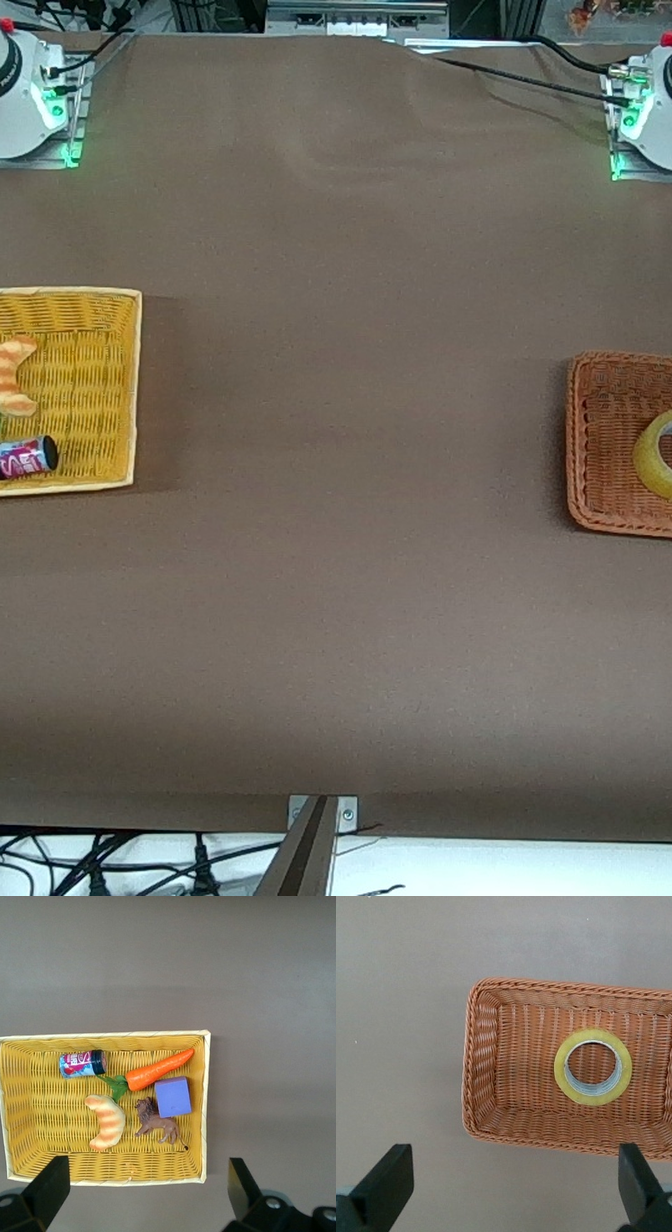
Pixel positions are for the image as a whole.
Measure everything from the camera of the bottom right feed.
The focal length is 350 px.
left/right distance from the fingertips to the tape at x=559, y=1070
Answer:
4.0 centimeters to the right or so.
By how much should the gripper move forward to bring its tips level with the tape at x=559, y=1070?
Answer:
Estimated 33.8 centimeters.
